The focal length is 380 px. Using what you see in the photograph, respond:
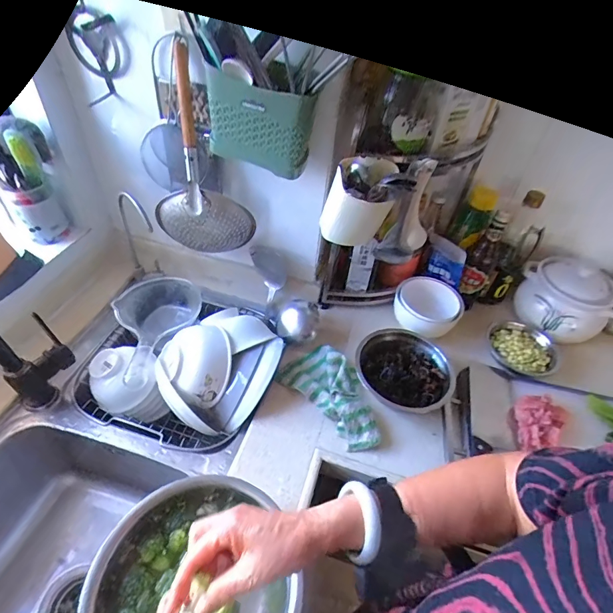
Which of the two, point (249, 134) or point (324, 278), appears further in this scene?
point (324, 278)

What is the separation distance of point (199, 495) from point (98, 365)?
1.049 feet

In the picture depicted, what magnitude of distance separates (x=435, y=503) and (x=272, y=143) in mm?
496

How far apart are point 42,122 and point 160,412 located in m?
0.54

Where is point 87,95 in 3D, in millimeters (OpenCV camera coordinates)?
(-391, -377, 681)

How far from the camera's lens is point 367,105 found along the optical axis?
545 millimetres

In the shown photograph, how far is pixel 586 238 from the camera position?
2.699 feet

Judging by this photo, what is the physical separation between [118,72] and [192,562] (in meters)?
0.71

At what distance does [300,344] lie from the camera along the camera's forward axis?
739mm

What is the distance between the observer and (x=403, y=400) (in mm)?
659

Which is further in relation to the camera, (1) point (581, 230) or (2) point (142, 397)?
(1) point (581, 230)

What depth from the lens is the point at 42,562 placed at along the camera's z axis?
66.7cm

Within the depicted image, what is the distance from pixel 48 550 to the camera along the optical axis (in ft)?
2.23

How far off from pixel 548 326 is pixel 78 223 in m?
1.01

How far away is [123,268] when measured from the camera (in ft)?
2.97

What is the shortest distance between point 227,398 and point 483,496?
0.42 meters

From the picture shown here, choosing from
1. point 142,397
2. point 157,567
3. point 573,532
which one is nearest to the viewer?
point 573,532

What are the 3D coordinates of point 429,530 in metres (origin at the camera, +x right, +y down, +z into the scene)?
(0.117, 0.214, 0.364)

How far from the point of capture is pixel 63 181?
76.2 cm

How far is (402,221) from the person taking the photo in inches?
24.60

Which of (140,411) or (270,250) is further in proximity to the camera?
(270,250)

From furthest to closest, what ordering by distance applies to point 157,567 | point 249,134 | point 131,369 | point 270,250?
1. point 270,250
2. point 131,369
3. point 249,134
4. point 157,567

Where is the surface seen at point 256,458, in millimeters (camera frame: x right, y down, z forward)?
(-77, 237, 594)
